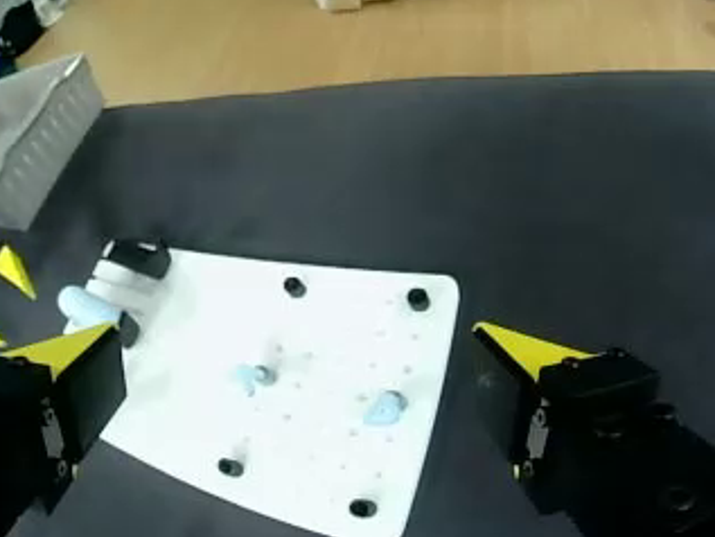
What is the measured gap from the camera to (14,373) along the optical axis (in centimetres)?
6.8

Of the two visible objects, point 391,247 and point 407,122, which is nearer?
point 391,247

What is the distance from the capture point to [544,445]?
0.077 m

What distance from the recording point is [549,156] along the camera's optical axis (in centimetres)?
30.6

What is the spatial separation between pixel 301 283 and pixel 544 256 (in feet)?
0.493

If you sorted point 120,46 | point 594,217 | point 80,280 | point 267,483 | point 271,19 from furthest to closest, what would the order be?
1. point 120,46
2. point 271,19
3. point 80,280
4. point 594,217
5. point 267,483

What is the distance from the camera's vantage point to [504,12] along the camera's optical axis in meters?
1.512

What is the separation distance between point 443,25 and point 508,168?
1520mm

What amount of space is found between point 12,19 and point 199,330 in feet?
15.852

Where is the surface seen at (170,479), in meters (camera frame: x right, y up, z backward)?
(-0.114, -0.142, -0.271)

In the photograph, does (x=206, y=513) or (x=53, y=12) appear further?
(x=53, y=12)

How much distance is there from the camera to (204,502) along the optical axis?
0.258 meters

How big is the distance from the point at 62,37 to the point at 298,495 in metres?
4.182

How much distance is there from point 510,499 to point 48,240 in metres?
0.478

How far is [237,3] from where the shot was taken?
2200 millimetres

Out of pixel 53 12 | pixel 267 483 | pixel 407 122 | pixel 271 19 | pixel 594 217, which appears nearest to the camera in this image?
pixel 267 483

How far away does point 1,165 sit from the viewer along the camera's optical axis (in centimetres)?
40.6

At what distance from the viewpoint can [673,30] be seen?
120.5cm

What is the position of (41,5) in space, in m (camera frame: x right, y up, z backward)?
(-3.109, 2.438, -3.397)

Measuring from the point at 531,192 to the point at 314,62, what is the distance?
5.282 ft

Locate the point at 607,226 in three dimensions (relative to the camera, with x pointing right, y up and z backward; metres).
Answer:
(0.155, 0.019, -0.268)

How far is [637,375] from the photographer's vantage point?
7.2cm
